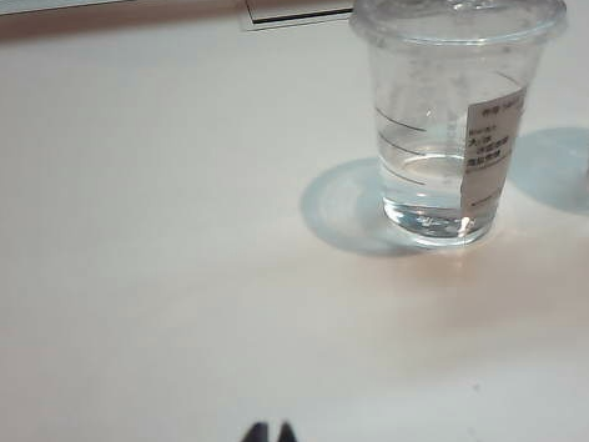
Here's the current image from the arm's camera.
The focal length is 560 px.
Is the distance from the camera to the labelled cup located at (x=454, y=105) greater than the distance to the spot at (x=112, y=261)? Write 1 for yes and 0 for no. 0
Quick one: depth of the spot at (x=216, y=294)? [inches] about 11.7 in
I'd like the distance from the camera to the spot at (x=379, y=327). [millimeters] about 269 mm
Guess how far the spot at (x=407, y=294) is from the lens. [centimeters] about 28.4 cm
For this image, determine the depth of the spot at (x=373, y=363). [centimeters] about 25.3 cm
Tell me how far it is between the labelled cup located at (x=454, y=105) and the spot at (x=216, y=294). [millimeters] about 151 mm
